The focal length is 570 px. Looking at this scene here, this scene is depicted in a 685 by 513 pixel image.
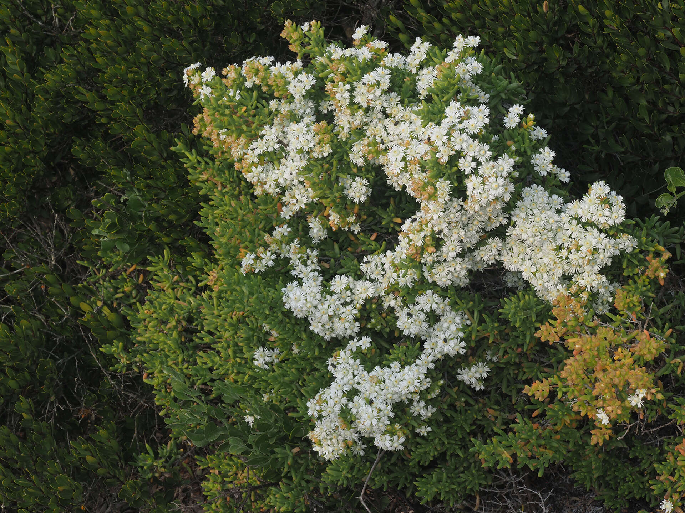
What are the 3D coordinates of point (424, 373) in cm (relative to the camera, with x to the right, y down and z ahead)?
(42, 60, 291)

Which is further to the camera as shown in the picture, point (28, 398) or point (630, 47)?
point (28, 398)

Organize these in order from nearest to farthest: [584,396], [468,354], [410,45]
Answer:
[584,396] < [468,354] < [410,45]

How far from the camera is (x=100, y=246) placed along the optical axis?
14.8 feet

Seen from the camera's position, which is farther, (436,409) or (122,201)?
(122,201)

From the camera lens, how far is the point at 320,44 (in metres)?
3.42

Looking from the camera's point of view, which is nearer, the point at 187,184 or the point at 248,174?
the point at 248,174

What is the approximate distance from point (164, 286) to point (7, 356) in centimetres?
124

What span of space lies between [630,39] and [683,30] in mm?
261

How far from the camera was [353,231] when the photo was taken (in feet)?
11.2

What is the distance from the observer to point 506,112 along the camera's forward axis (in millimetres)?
3232

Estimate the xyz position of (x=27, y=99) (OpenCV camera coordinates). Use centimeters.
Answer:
(-253, -126, 458)

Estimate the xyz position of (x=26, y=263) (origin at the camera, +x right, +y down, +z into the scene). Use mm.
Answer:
(-2595, 60, 4699)

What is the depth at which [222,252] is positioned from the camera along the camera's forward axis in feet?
11.4

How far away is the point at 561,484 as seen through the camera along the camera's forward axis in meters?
3.31

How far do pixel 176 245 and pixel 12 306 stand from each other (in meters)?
1.36

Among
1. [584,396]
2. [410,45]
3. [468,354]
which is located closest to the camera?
[584,396]

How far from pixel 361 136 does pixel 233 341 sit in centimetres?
144

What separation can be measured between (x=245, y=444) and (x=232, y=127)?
1861 mm

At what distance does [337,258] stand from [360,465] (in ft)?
3.84

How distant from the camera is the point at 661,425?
9.22ft

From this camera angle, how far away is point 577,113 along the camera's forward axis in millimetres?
3777

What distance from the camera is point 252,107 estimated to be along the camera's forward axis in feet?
11.3
